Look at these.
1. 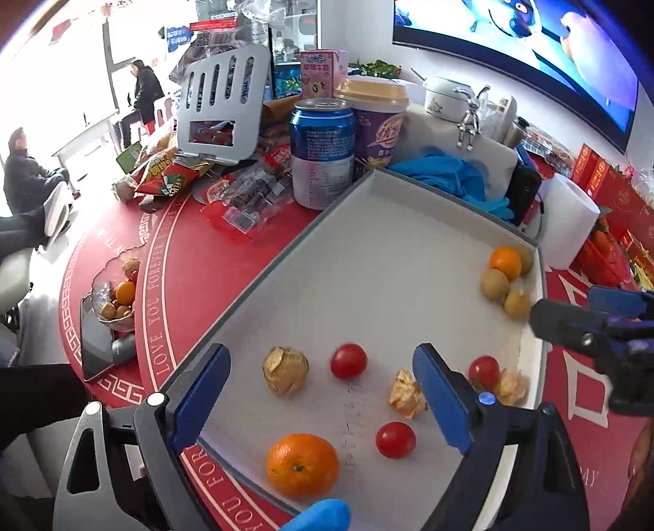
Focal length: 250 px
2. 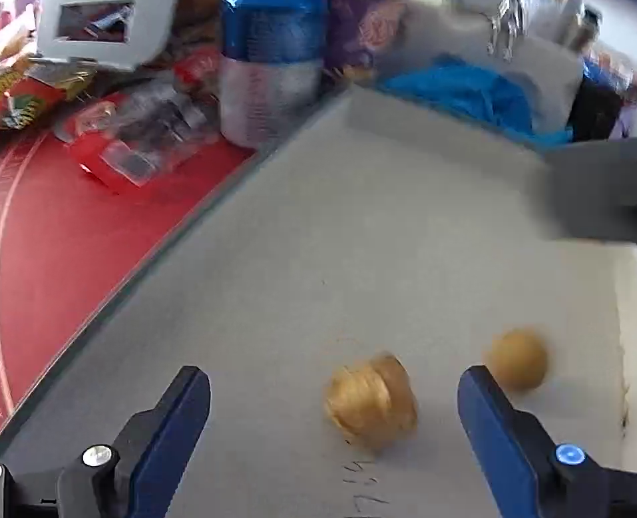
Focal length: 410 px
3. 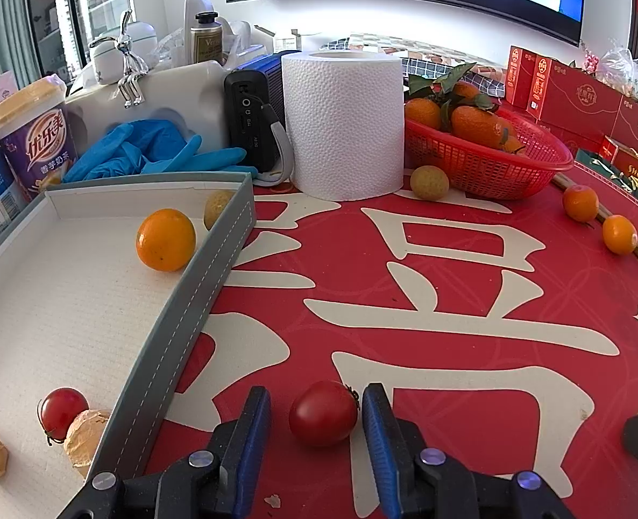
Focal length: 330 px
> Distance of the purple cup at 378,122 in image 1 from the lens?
211 mm
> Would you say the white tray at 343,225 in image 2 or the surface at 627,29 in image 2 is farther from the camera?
the surface at 627,29 in image 2
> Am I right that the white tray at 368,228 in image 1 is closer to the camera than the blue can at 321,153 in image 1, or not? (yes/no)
no
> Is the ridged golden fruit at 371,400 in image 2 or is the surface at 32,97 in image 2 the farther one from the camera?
the surface at 32,97 in image 2
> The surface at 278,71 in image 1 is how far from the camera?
1527 mm
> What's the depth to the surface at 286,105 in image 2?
229 mm
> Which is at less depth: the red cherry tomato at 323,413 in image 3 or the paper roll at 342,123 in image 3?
the red cherry tomato
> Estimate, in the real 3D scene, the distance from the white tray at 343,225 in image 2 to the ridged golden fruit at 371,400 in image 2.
109 mm
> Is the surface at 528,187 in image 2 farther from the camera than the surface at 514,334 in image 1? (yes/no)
yes
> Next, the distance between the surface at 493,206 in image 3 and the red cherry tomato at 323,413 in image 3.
210 mm
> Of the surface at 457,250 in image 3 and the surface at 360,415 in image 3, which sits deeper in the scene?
the surface at 457,250 in image 3
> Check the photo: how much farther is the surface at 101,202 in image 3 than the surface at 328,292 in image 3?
52 mm
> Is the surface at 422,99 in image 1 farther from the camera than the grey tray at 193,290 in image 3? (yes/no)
yes
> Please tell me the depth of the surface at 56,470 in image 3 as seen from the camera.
87 mm
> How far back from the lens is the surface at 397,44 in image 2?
283 mm
